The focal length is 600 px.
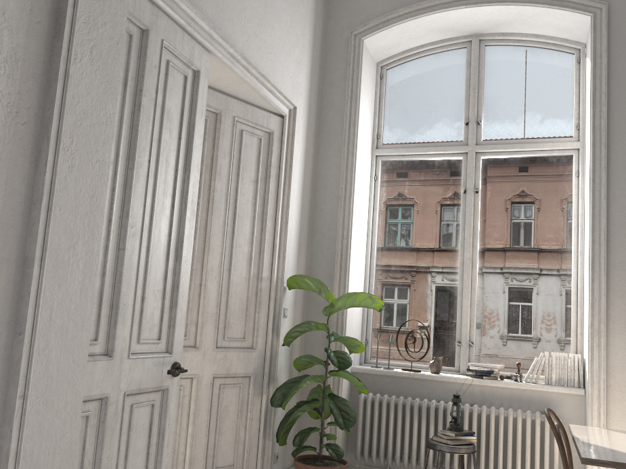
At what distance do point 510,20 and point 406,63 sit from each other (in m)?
0.97

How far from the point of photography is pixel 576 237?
4.83 metres

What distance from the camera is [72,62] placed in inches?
97.0

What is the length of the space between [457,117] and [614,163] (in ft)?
4.67

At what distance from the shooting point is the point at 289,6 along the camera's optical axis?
461cm

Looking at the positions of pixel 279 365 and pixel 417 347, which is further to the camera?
pixel 417 347

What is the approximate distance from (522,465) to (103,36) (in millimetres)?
4066

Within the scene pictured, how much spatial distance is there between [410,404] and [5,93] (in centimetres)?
365

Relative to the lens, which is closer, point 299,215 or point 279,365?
point 279,365

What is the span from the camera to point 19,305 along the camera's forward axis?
2215mm

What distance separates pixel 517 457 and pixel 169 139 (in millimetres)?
3310

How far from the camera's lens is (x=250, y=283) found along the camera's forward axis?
167 inches

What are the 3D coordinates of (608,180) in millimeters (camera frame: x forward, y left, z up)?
(4365, -2135, 389)

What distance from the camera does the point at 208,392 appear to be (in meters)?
3.92

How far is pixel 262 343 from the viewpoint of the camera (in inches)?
169

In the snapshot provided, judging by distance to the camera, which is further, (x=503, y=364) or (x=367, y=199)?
(x=367, y=199)

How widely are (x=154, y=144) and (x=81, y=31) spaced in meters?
0.70

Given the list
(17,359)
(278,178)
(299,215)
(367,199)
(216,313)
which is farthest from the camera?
(367,199)

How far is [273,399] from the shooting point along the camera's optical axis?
4183 millimetres

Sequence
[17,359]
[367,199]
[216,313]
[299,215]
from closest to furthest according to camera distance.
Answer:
[17,359], [216,313], [299,215], [367,199]

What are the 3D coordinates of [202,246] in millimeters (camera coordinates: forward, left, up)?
(3959, 733, -78)

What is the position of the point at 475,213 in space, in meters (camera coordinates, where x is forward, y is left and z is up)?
(5.13, -1.39, 0.18)

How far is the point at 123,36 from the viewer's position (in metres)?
2.77
